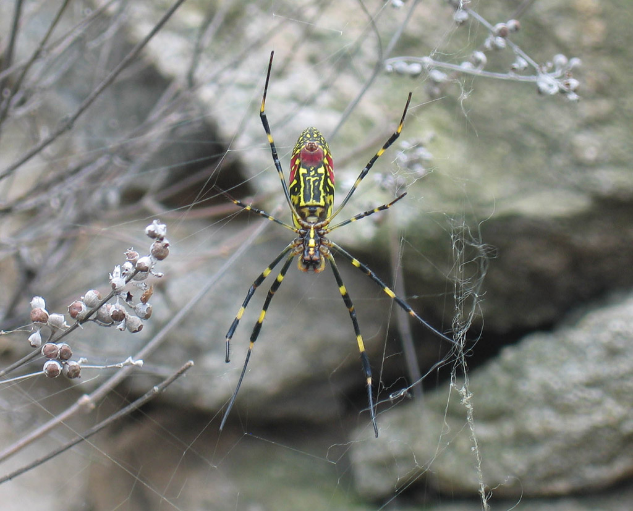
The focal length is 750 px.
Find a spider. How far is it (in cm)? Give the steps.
Position in the image: (314, 235)
Endpoints: (273, 52), (374, 431)
Apparent size = √((374 - 273)² + (431 - 52)²) = 392 px
Real size ≈ 8.4 cm
Distance from the camera = focal length × real size / apparent size = 750 × 8.4 / 392 = 16.1 cm
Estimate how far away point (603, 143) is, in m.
0.23
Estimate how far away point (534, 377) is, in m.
0.23
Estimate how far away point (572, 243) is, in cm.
22.9
